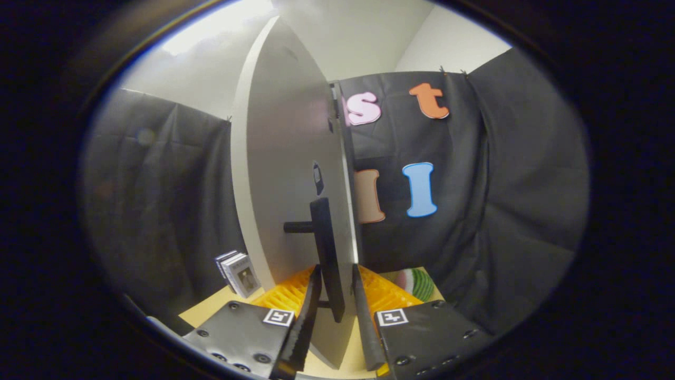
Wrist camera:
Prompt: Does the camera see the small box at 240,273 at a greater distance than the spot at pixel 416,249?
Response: No

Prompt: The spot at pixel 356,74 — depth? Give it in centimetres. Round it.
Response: Roughly 84 centimetres

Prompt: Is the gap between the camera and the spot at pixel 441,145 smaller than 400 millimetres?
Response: No

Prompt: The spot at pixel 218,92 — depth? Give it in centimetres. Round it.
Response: Roughly 97 centimetres

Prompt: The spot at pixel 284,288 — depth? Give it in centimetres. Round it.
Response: Roughly 10 centimetres

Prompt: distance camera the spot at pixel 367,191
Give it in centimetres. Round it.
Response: Roughly 88 centimetres

